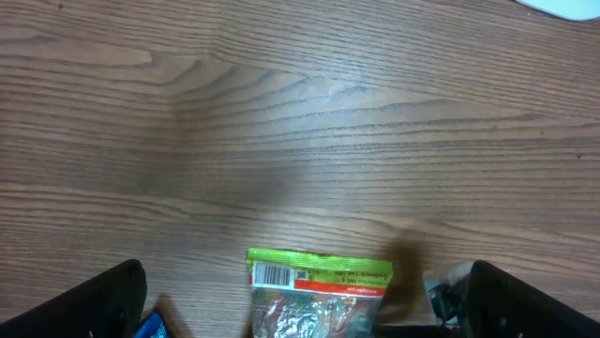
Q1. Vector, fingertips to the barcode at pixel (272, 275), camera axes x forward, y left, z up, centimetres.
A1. 19.9, 2.7, -6.8

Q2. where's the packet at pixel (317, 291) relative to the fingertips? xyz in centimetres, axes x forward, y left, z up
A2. 20.8, -1.7, -8.7

